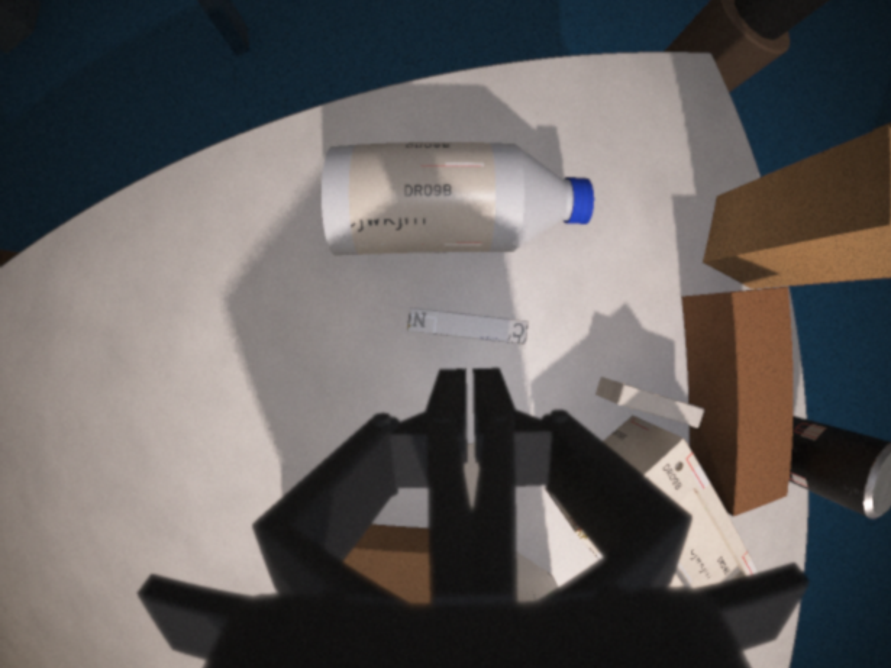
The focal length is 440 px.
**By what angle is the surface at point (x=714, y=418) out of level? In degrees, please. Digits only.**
90

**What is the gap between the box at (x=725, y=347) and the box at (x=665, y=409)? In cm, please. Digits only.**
1.2

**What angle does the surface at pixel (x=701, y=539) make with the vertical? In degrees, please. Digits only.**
90

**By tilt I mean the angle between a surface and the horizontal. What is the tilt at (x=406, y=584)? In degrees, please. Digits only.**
0

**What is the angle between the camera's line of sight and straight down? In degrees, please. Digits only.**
2

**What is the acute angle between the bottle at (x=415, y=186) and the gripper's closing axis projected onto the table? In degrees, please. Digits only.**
0

